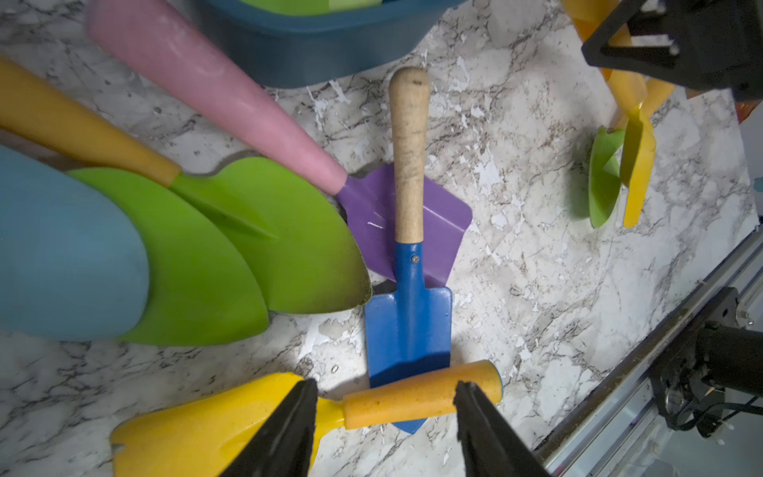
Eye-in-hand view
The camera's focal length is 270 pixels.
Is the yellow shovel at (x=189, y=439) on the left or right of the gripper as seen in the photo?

left

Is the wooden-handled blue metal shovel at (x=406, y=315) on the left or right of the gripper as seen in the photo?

right

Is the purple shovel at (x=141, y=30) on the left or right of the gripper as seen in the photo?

left

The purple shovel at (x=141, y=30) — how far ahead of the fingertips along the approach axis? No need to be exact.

4cm

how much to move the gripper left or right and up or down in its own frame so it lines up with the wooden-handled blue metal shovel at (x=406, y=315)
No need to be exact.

right by 1cm and down by 3cm

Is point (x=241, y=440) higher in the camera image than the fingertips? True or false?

false

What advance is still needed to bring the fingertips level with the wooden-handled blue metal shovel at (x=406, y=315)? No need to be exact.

7cm

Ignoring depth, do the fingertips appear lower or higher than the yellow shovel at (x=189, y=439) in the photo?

higher

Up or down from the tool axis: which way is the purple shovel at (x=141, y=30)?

up

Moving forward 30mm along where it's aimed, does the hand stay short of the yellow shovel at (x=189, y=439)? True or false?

false

